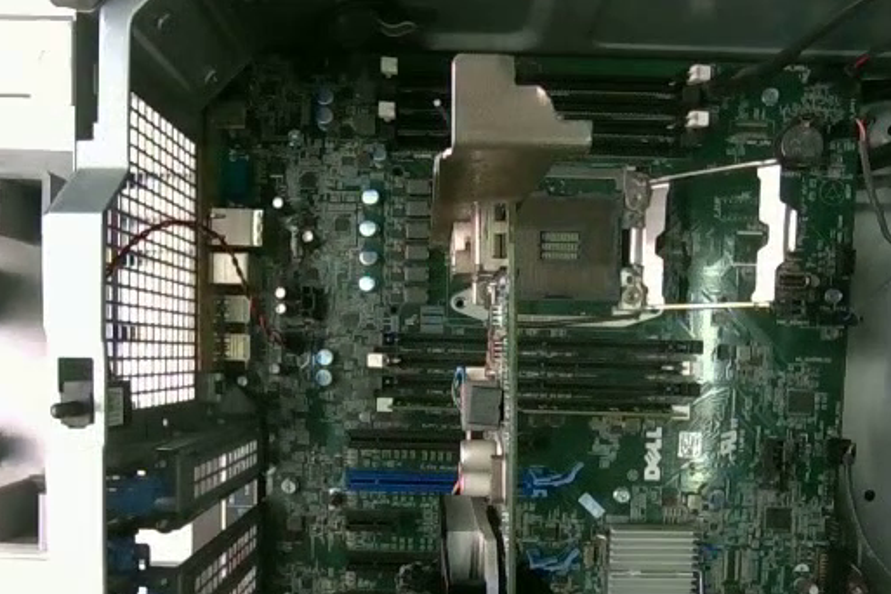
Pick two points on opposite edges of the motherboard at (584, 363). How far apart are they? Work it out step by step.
True size: about 30.1 cm
Opposite edges: (215, 349), (842, 374)
Size in pixels = sqrt((842 - 215)^2 + (374 - 349)^2) = 627 px
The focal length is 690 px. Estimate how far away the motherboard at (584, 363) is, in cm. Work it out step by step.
Distance = focal length * true size / size in pixels = 690 * 30.1 / 627 = 33.1 cm
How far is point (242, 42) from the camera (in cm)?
26.7
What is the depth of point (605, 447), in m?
0.336
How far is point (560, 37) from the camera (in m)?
0.313
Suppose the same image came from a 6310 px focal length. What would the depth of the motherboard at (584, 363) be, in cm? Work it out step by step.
Distance = focal length * true size / size in pixels = 6310 * 30.1 / 627 = 302.9 cm
